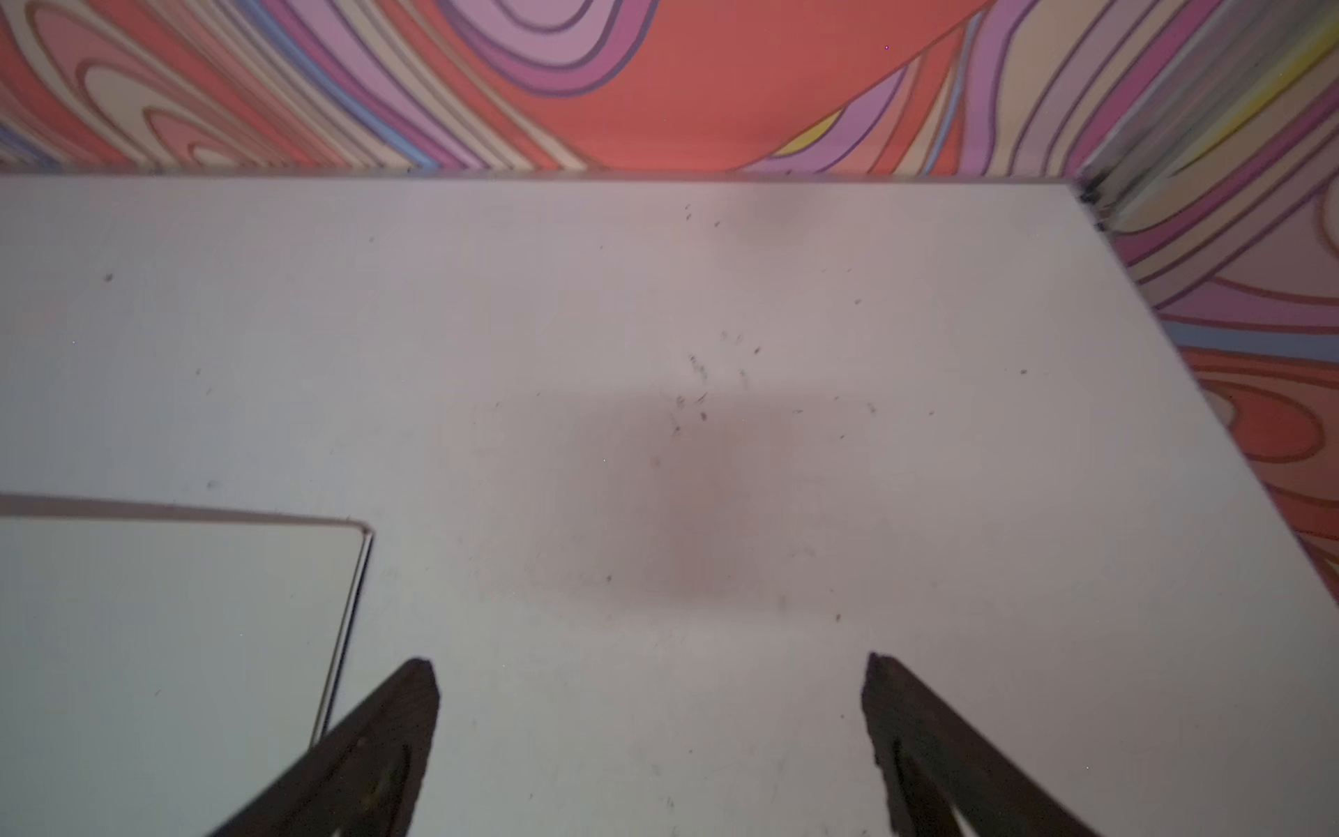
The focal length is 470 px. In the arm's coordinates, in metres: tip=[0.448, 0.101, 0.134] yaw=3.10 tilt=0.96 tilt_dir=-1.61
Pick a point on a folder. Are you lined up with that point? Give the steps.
Folder: at (167, 637)
Going straight down, the gripper lands at: (642, 685)
Offset right in the image ≈ -0.207 m
Offset up in the image ≈ 0.018 m
Image right, in the arm's axes = (cos(yaw), sin(yaw)) = (cos(3.10), sin(3.10)) = (-0.999, 0.042)
Image up, in the arm's axes = (-sin(yaw), cos(yaw)) = (-0.042, -0.999)
Move = offset right × image right + offset up × image up = -0.207 × (-0.999, 0.042) + 0.018 × (-0.042, -0.999) = (0.206, -0.027) m
New position = tip + move = (0.448, 0.101) + (0.206, -0.027) = (0.654, 0.074) m
Length of the move = √(0.206² + (-0.027)²) = 0.208 m
Lined up (within 0.02 m)? 0.208 ≥ 0.02, so no
